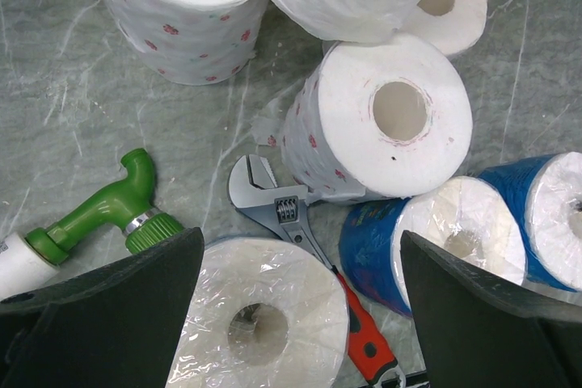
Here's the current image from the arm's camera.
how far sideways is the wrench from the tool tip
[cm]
2.9 left
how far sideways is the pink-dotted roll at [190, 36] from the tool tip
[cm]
7.5 left
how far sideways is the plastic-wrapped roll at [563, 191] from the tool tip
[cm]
19.9 right
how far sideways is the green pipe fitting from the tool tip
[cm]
13.7 left
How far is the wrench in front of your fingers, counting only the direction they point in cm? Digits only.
10.0
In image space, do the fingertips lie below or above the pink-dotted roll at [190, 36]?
below
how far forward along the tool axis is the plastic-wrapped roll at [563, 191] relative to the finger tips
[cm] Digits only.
9.4
